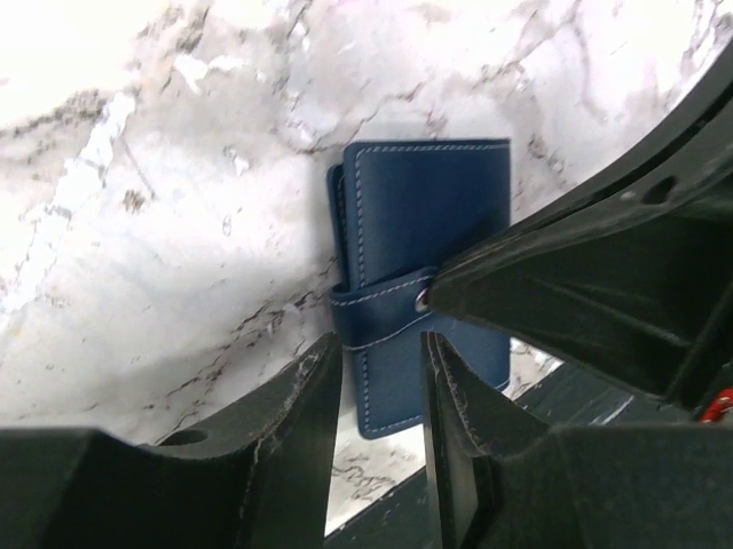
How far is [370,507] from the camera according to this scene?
0.210m

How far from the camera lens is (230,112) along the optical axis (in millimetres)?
144

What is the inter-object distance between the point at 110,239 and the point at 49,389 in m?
0.042

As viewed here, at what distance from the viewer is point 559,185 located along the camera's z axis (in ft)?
0.763

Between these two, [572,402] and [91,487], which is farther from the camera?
[572,402]

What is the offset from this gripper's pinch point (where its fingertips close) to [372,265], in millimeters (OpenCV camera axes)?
(-3, -23, 17)

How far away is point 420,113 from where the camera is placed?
0.180m

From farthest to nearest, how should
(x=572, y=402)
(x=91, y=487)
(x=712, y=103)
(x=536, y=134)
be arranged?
1. (x=572, y=402)
2. (x=536, y=134)
3. (x=712, y=103)
4. (x=91, y=487)

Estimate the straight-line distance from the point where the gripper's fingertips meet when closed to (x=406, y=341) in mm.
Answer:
31

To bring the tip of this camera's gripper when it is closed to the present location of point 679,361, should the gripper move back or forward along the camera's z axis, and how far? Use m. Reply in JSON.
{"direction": "back", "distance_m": 0.020}

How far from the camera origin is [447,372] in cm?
10.6

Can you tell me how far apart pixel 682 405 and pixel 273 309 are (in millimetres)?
128

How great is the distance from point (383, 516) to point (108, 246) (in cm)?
15.8

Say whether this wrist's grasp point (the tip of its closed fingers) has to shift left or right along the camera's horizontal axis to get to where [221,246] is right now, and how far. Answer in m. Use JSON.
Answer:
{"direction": "left", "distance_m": 0.048}

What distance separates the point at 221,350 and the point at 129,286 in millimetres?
33

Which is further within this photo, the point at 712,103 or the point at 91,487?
the point at 712,103

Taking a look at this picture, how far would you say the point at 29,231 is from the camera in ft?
0.411

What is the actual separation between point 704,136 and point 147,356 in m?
0.157

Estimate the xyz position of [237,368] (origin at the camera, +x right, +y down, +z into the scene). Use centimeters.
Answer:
(-4.1, 3.0, 16.2)

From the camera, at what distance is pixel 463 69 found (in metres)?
0.186

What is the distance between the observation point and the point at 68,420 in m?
0.139

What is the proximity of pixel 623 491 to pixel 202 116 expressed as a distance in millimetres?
139

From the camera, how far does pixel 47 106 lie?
122 mm

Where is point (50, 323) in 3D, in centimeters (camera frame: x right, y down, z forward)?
(-8.0, 1.2, 13.2)

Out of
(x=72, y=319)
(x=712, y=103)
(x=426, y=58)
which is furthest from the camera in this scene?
(x=426, y=58)

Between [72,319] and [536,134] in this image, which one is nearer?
[72,319]

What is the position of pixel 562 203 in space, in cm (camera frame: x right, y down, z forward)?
(6.0, -2.2, 14.6)
